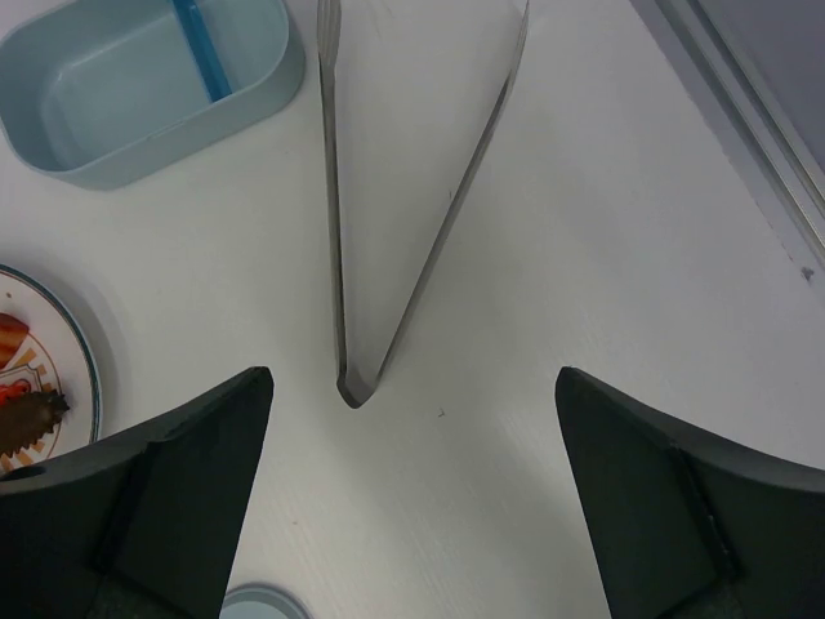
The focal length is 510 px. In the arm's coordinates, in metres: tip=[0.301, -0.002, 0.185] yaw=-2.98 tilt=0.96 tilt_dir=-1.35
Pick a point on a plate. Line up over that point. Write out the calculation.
Plate: pixel (53, 360)
Going straight down, the gripper lands at: (440, 368)
Error right in the image ≈ -0.255 m
Error up in the image ≈ 0.006 m
Image right, in the arm's axes = (cos(yaw), sin(yaw)) = (cos(-2.98), sin(-2.98)) = (-0.987, -0.161)
Image up, in the arm's axes = (-sin(yaw), cos(yaw)) = (0.161, -0.987)
Move = error right × image right + error up × image up = -0.255 × (-0.987, -0.161) + 0.006 × (0.161, -0.987) = (0.253, 0.035) m
Target = tip + move = (0.301, -0.002) + (0.253, 0.035) = (0.554, 0.033) m
Distance to move = √(0.253² + 0.035²) = 0.255 m
Already lined up (within 0.02 m)? 0.255 ≥ 0.02, so no
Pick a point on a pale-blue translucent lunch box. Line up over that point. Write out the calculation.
Pale-blue translucent lunch box: pixel (119, 87)
Going straight down, the gripper lands at: (440, 368)
Error right in the image ≈ -0.217 m
Error up in the image ≈ 0.193 m
Image right, in the arm's axes = (cos(yaw), sin(yaw)) = (cos(-2.98), sin(-2.98)) = (-0.987, -0.161)
Image up, in the arm's axes = (-sin(yaw), cos(yaw)) = (0.161, -0.987)
Move = error right × image right + error up × image up = -0.217 × (-0.987, -0.161) + 0.193 × (0.161, -0.987) = (0.245, -0.156) m
Target = tip + move = (0.301, -0.002) + (0.245, -0.156) = (0.546, -0.158) m
Distance to move = √(0.245² + (-0.156)²) = 0.290 m
Already lined up (within 0.02 m)? 0.290 ≥ 0.02, so no
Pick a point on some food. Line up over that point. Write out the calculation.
Food: pixel (30, 415)
Going straight down, the gripper lands at: (440, 368)
Error right in the image ≈ -0.252 m
Error up in the image ≈ -0.028 m
Image right, in the arm's axes = (cos(yaw), sin(yaw)) = (cos(-2.98), sin(-2.98)) = (-0.987, -0.161)
Image up, in the arm's axes = (-sin(yaw), cos(yaw)) = (0.161, -0.987)
Move = error right × image right + error up × image up = -0.252 × (-0.987, -0.161) + (-0.028) × (0.161, -0.987) = (0.244, 0.068) m
Target = tip + move = (0.301, -0.002) + (0.244, 0.068) = (0.545, 0.066) m
Distance to move = √(0.244² + 0.068²) = 0.253 m
Already lined up (within 0.02 m)? 0.253 ≥ 0.02, so no
